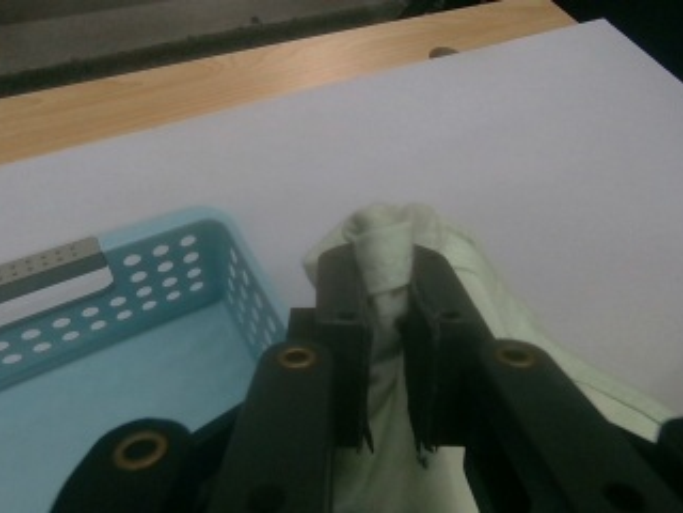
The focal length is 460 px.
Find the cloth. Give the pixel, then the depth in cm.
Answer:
(389, 257), 9.9 cm

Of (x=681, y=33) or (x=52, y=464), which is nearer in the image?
(x=52, y=464)

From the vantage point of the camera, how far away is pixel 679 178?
0.469 m

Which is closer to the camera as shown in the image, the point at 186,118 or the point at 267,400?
the point at 267,400

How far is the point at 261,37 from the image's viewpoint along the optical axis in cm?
144.1

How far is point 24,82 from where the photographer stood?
116.4cm

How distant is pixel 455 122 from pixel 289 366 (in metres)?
0.424

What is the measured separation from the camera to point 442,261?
10.3 centimetres

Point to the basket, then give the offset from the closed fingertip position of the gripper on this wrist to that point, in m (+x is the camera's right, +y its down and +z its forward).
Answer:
[39, 321], offset (-0.162, 0.026, 0.119)

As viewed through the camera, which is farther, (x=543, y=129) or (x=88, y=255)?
(x=543, y=129)

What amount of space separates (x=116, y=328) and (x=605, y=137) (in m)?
0.486

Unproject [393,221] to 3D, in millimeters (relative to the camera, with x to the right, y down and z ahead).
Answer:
(12, -8, 109)

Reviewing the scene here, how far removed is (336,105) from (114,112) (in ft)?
0.647

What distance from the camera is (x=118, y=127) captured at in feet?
1.290

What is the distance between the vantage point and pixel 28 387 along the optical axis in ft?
0.835

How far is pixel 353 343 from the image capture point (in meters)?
0.078

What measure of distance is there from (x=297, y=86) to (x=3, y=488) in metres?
0.393

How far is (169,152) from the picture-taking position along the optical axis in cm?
36.5

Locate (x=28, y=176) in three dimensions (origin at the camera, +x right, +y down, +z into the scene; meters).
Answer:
(-0.227, -0.058, 0.329)
